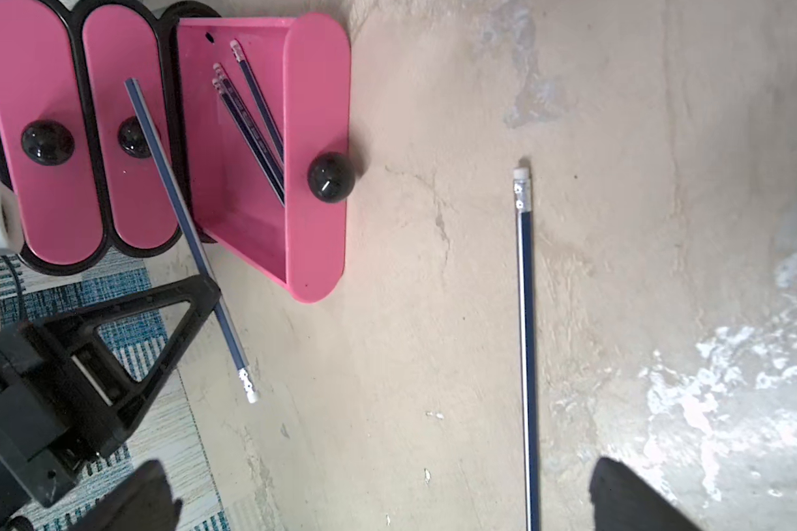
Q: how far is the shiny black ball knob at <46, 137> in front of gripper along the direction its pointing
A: 0.243 metres
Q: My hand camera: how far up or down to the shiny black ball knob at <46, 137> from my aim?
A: up: 0.011 metres
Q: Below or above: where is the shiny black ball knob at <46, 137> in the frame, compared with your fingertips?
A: above
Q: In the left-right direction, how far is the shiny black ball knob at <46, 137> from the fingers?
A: left: 0.238 metres
